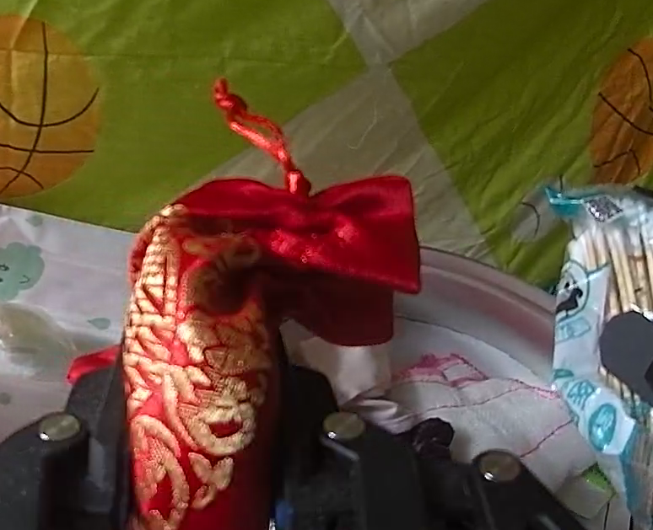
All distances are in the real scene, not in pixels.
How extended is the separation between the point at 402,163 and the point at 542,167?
14.1 cm

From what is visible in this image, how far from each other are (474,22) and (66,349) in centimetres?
34.5

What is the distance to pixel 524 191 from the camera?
1.466 feet

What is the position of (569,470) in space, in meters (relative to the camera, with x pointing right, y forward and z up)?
(0.132, 0.234, -0.108)

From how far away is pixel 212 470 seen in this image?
0.236 feet

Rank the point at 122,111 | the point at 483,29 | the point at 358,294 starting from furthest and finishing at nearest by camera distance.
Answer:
the point at 483,29 > the point at 122,111 > the point at 358,294

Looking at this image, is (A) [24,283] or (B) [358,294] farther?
(A) [24,283]

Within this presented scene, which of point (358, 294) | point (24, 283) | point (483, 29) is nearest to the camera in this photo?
point (358, 294)

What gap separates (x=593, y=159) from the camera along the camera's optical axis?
0.445 m

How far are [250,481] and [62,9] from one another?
298 millimetres

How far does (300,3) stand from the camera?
29.9cm

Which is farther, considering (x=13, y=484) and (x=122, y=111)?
(x=122, y=111)

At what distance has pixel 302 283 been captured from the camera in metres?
0.108

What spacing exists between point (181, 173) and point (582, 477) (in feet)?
1.094

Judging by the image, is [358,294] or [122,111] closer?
[358,294]

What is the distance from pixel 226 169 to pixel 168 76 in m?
0.087

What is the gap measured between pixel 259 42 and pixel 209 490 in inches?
11.62

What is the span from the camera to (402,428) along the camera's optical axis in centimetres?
23.5

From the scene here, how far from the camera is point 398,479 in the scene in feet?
0.246

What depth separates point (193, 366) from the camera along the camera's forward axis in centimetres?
7.6

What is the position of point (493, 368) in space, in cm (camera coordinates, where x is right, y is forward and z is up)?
(12.7, 36.7, -7.8)

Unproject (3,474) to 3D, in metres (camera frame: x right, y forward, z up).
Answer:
(-0.046, 0.062, -0.034)

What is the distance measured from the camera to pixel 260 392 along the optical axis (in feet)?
0.258
